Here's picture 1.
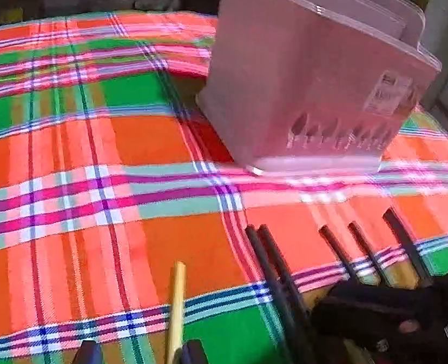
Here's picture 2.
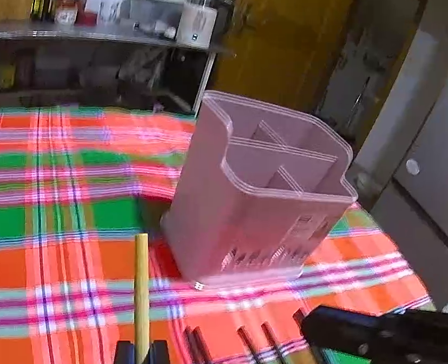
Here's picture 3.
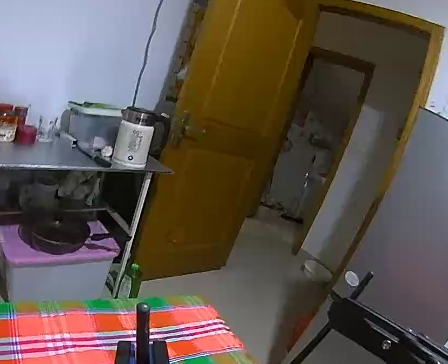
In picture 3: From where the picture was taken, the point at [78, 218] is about 138.9 centimetres away.
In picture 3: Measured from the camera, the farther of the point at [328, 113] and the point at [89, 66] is the point at [328, 113].
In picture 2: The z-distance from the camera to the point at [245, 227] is 25.6 centimetres.
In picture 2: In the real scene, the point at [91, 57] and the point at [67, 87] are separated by 18.1 centimetres, point to point.
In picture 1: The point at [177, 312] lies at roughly 12.6 centimetres from the camera.
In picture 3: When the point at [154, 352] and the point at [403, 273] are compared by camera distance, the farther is the point at [403, 273].
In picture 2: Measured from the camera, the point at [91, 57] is 141.8 centimetres away.
